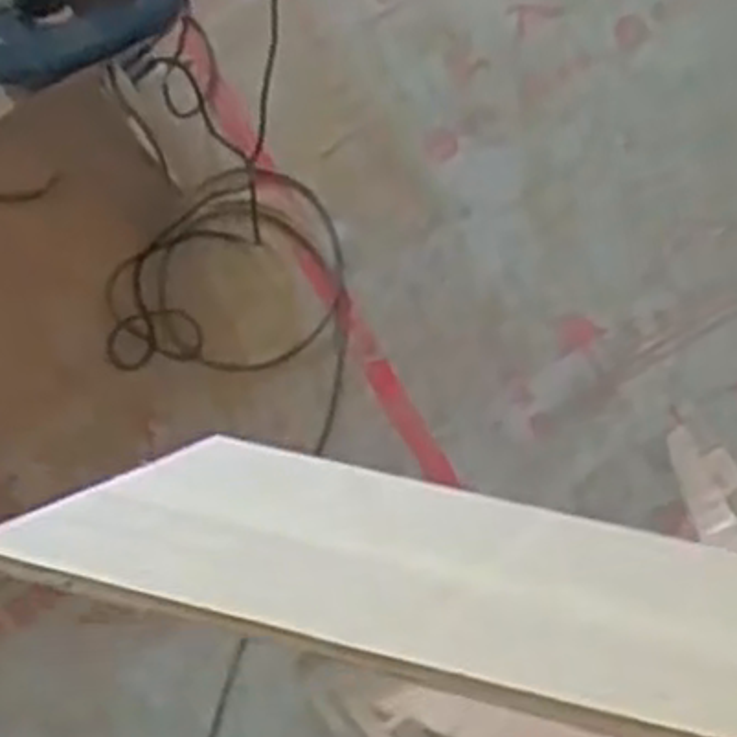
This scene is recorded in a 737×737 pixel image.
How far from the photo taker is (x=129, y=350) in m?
1.998

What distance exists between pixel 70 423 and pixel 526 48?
0.897 m

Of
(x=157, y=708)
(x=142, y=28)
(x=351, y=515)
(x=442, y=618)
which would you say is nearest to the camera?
(x=442, y=618)

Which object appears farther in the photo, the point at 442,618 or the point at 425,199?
the point at 425,199

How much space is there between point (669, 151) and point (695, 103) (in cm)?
7.8

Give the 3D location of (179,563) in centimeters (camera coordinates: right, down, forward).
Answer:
(-8.4, 8.6, 56.6)

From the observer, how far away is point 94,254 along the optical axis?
198.0 cm

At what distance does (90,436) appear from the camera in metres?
1.998

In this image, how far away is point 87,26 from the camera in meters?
1.283

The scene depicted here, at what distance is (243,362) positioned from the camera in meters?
1.969

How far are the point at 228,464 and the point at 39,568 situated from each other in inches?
7.23

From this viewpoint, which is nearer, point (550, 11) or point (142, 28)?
point (142, 28)

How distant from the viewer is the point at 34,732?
6.310 feet

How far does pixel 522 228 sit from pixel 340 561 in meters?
1.469

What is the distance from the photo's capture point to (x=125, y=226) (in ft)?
6.486

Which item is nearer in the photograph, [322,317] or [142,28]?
[142,28]

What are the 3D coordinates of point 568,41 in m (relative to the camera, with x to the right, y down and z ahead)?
(0.300, -0.488, 2.004)

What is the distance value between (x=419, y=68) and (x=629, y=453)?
0.665 meters

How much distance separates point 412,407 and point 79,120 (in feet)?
2.113

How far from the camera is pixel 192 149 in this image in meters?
1.947

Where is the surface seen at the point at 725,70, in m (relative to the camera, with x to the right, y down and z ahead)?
(0.528, -0.438, 1.976)

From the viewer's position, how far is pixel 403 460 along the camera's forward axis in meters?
1.913

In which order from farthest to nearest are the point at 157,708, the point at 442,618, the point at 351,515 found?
1. the point at 157,708
2. the point at 351,515
3. the point at 442,618
